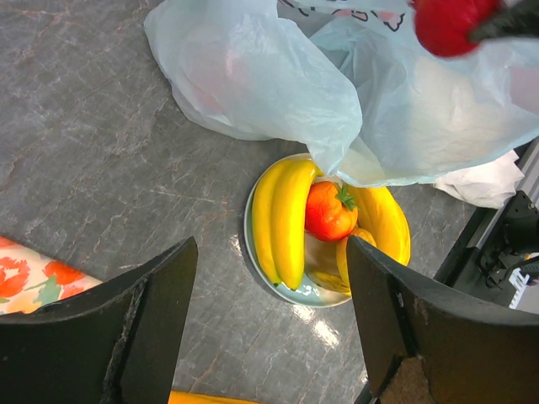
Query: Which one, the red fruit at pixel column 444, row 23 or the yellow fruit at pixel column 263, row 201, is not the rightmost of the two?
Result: the yellow fruit
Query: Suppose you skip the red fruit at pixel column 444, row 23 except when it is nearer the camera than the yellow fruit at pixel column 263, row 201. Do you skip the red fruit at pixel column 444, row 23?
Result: no
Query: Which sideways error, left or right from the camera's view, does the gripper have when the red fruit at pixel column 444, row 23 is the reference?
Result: left
